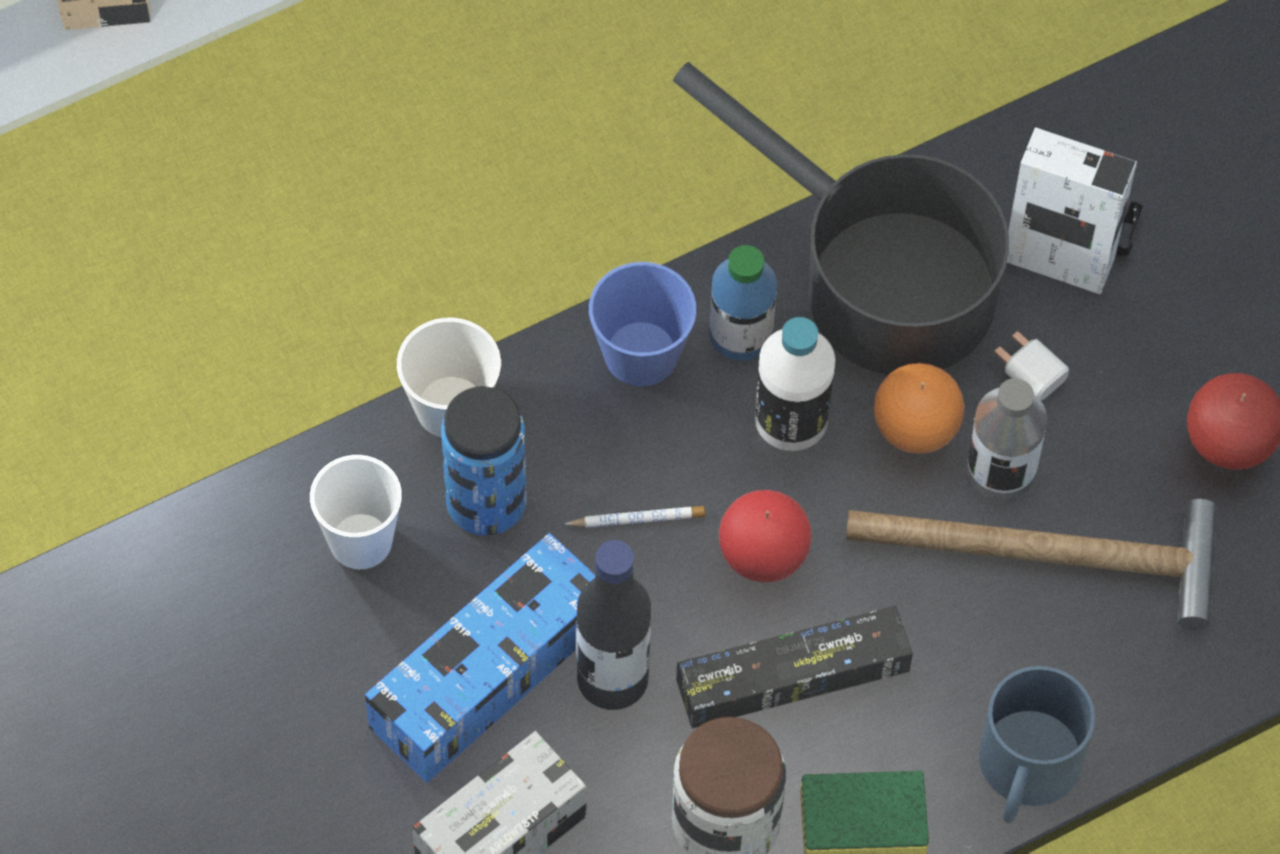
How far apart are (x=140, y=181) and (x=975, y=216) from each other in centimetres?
129.4

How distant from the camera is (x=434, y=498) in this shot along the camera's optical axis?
3.464 metres

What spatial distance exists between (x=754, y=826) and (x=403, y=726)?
0.298m

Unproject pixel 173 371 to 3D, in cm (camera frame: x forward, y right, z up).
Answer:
(440.8, -50.6, 6.0)

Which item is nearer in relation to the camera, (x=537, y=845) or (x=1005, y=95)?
(x=537, y=845)

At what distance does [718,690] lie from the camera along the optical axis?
334.3 centimetres

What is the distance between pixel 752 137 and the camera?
3.511m

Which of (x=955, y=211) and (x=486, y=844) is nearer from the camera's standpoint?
(x=486, y=844)

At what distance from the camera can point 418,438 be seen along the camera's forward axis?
11.450 feet

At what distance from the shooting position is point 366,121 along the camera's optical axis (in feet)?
14.954

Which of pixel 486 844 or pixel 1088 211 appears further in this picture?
pixel 1088 211

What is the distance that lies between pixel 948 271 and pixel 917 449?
0.196m

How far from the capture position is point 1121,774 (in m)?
3.354

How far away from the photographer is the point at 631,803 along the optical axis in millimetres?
3337

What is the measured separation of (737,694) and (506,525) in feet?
0.835

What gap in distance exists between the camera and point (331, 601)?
341.8cm

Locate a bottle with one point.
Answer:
(1006, 441)

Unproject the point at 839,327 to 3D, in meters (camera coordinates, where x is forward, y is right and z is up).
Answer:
(3.494, 0.171, 0.085)
